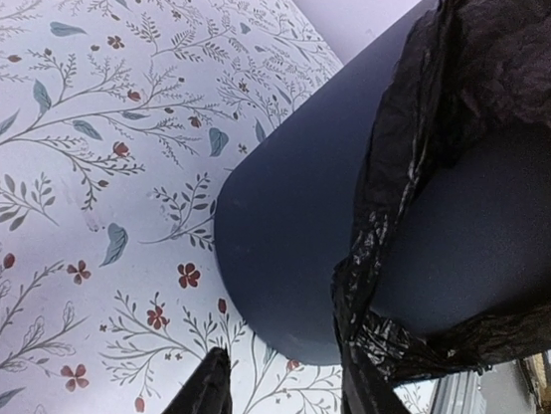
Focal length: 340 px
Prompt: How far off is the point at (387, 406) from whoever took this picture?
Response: 6.2 centimetres

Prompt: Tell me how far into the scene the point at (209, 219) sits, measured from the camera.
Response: 23.5 centimetres

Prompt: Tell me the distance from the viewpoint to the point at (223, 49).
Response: 34.8 centimetres

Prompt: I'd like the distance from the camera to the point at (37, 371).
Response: 11.9 centimetres

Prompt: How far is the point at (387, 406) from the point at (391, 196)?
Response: 6.0 centimetres

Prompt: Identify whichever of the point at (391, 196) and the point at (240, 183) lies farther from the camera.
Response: the point at (240, 183)

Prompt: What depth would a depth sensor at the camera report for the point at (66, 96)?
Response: 19.0 centimetres

